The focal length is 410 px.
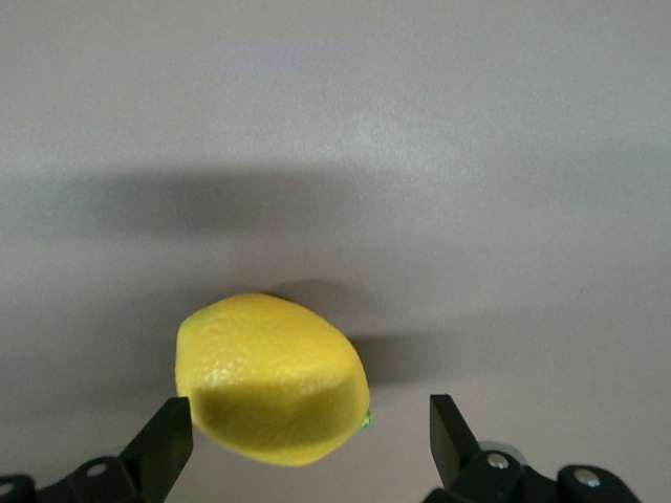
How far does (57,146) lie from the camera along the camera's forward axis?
0.175m

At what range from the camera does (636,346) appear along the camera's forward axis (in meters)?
0.213

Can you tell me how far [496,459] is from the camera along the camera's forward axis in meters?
0.103

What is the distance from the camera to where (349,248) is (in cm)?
19.3

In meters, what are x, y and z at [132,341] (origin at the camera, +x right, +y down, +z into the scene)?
(-0.099, 0.043, 0.195)

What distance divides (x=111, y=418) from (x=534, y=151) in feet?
0.802

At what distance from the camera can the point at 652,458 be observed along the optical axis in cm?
22.7

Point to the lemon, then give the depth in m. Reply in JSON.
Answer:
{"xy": [272, 380], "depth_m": 0.150}

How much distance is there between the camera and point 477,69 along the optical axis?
181mm

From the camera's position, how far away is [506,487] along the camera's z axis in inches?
3.69

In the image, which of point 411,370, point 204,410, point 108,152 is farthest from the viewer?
point 411,370

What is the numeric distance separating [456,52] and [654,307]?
6.51 inches

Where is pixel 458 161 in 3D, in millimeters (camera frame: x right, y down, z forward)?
(56, -43, 188)

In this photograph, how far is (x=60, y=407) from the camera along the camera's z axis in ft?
0.651

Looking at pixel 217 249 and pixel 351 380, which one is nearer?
pixel 351 380

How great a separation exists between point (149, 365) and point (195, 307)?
38mm

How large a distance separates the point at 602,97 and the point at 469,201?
78mm

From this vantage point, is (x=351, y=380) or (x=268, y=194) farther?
(x=268, y=194)
